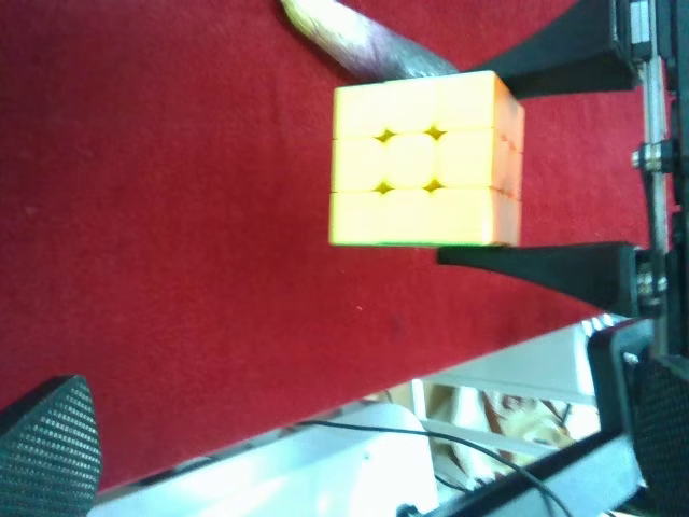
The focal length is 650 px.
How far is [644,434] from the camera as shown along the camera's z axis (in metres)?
0.119

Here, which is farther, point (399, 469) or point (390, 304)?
point (399, 469)

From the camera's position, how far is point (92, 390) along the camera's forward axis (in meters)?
0.358

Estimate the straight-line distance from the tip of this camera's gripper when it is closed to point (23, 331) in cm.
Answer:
27.6

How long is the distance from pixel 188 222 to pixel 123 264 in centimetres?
4.7

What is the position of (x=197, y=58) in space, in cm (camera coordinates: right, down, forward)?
(-9.2, -12.3, 40.4)

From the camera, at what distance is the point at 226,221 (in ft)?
1.348

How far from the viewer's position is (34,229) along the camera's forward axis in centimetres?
34.3

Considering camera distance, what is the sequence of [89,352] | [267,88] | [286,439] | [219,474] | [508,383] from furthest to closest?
[508,383] > [286,439] > [219,474] > [267,88] > [89,352]

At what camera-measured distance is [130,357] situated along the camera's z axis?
37.1cm

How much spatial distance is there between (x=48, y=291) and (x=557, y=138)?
47.3 centimetres

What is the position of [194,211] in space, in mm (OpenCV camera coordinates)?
(-93, -29, 398)

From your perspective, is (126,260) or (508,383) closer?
(126,260)

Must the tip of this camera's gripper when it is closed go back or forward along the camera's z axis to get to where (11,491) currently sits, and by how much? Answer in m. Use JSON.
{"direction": "back", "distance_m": 0.028}

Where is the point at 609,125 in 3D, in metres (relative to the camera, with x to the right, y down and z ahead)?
(0.271, -0.139, 0.685)

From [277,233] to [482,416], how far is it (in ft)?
4.554

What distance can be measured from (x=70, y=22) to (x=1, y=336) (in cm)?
17.1

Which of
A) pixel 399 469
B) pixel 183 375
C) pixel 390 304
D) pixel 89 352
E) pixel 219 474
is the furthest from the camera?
pixel 399 469

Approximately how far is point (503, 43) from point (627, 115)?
0.204 m

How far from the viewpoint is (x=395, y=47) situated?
1.488 ft

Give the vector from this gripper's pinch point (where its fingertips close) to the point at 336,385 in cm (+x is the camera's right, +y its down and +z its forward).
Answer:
(-1.2, 5.9, 33.9)

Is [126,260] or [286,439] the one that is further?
[286,439]

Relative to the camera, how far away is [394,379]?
493mm

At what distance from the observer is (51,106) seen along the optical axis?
351 mm

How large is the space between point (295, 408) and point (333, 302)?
0.252ft

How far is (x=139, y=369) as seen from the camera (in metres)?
0.374

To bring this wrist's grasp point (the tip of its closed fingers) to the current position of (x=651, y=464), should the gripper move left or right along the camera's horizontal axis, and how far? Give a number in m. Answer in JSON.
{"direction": "right", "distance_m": 0.050}
